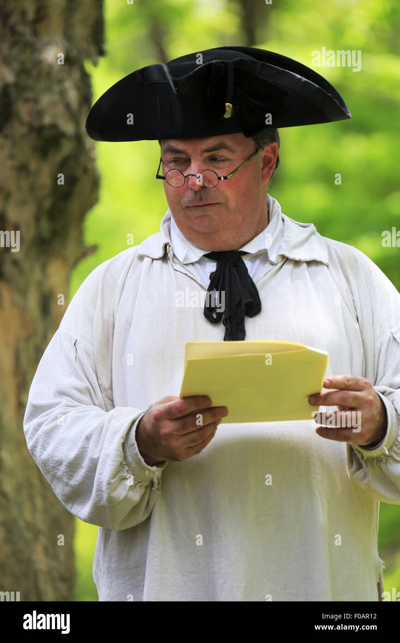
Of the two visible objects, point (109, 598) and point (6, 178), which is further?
point (6, 178)

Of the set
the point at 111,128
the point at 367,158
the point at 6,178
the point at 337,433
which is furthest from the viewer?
the point at 367,158

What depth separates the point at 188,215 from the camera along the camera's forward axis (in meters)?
4.93

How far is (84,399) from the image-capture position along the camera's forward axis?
4738mm

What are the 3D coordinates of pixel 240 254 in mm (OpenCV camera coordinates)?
(140, -230, 5074)

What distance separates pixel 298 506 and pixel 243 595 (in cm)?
34

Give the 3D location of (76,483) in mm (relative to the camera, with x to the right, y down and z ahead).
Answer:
(-373, 489, 4441)

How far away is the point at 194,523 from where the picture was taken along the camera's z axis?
457cm

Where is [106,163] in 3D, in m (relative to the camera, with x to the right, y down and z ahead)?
(-1.03, -1.74, 16.14)

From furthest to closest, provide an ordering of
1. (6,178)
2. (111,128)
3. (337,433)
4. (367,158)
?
(367,158), (6,178), (111,128), (337,433)

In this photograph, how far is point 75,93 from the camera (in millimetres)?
8414

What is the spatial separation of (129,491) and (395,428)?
31.7 inches

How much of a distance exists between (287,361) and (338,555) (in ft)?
3.80

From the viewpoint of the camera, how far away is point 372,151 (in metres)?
13.7

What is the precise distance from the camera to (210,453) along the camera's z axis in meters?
4.63

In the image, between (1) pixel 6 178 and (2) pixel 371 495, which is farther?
(1) pixel 6 178

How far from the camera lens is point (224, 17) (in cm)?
1598

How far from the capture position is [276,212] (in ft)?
17.7

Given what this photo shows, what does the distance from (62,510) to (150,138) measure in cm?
520

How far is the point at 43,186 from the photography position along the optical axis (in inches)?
344

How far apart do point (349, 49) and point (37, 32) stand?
6.80 meters

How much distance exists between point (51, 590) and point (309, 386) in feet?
19.1
